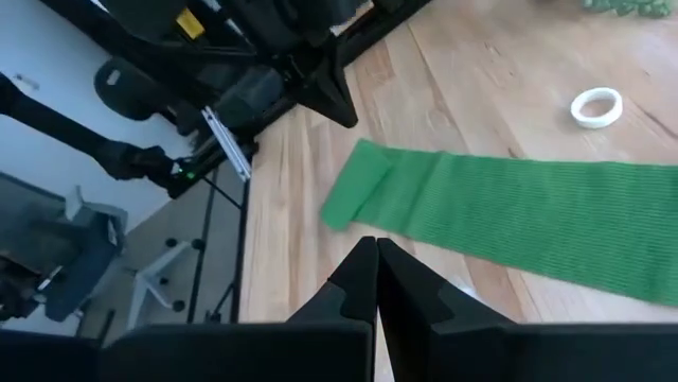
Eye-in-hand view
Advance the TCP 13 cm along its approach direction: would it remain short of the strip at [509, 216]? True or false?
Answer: true
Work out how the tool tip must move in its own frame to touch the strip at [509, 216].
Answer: 13.4 cm to the right, 7.0 cm down, 17.9 cm forward
